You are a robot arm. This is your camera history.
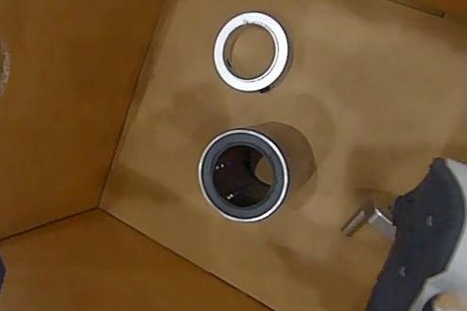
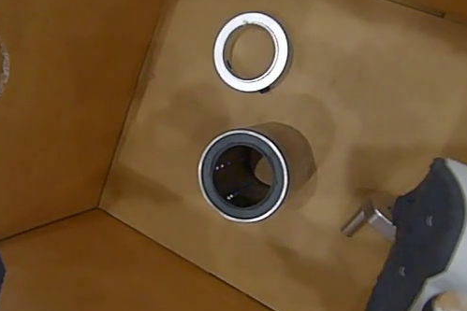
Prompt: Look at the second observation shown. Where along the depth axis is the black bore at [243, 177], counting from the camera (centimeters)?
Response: 27.2

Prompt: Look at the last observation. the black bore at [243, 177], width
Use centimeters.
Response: 4.9

